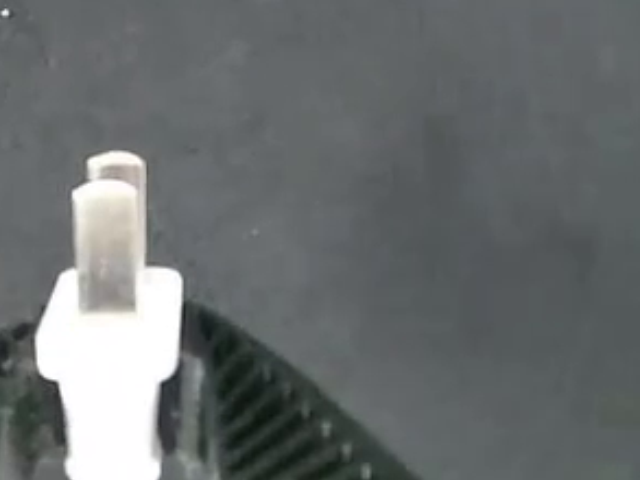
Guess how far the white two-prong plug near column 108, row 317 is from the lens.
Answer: Roughly 11.3 centimetres.
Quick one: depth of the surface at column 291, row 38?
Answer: 18.1 centimetres from the camera.
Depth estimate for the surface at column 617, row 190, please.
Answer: Its depth is about 20.5 centimetres.
